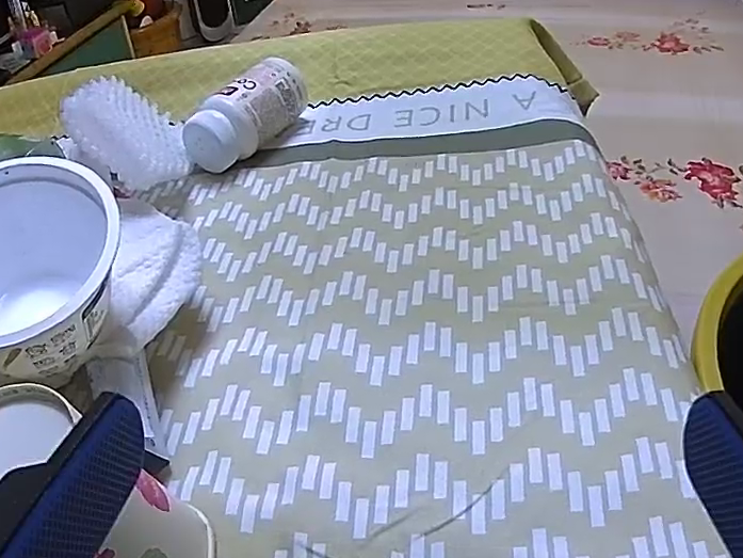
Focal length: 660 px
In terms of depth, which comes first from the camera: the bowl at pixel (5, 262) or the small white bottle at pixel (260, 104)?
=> the bowl
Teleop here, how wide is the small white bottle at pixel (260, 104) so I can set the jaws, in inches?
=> about 1.7 inches
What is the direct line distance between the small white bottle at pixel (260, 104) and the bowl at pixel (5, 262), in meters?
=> about 0.212 meters
